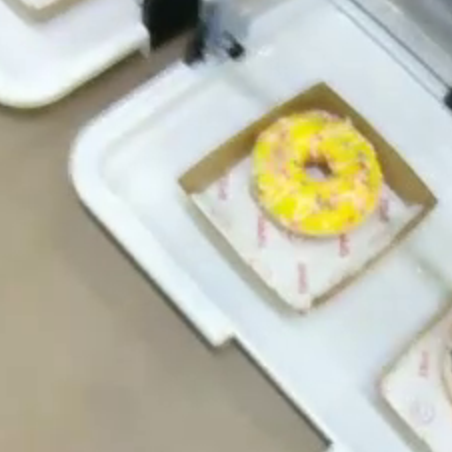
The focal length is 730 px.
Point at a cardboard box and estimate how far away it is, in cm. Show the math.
Location: (349, 257)
Edge pixels: (249, 126), (369, 268)
Span in pixels = √((369 − 249)² + (268 − 126)²) = 186 px
Physical span ≈ 13.5 cm
Depth = focal length × physical span ÷ span in pixels = 730 × 13.5 ÷ 186 = 53.0 cm
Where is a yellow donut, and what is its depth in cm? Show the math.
Location: (317, 173)
Edge pixels: (255, 173), (381, 173)
Span in pixels = 381 − 255 = 126 px
Physical span ≈ 9.3 cm
Depth = focal length × physical span ÷ span in pixels = 730 × 9.3 ÷ 126 = 53.9 cm
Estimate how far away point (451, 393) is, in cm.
50.3
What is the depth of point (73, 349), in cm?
47.9
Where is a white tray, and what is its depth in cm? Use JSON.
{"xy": [327, 357], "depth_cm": 49.7}
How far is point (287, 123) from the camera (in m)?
0.51
